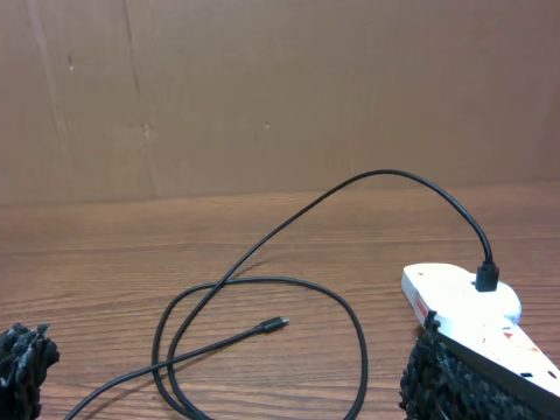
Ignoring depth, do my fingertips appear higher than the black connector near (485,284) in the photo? no
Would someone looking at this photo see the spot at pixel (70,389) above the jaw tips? no
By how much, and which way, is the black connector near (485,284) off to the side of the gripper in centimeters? right: 19
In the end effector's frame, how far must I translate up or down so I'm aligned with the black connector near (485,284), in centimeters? down: 10
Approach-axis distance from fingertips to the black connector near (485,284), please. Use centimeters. 16
